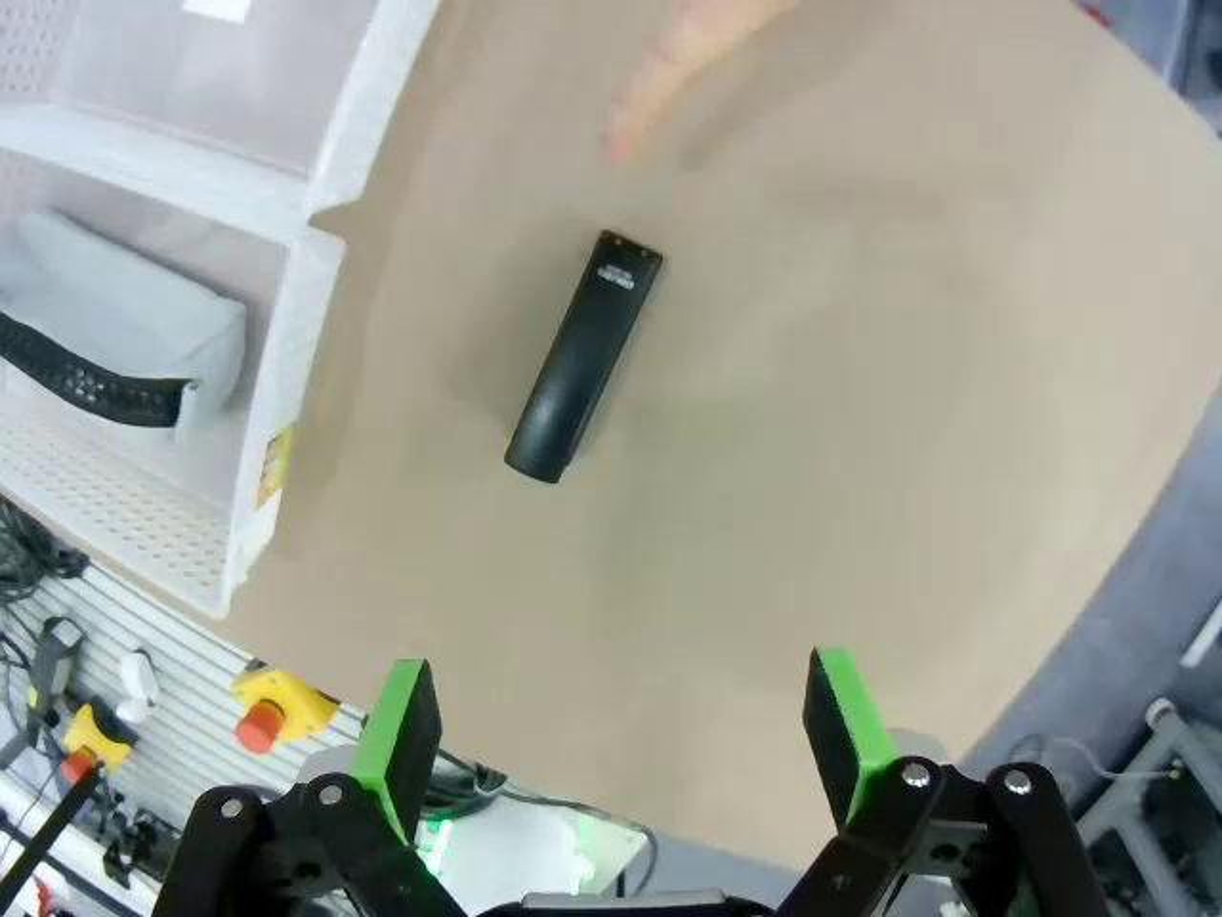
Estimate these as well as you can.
| the pouch depth value | 12 inches |
| the stapler width, estimated | 1 inch |
| the stapler range from camera | 12 inches |
| the stapler overall length | 5 inches |
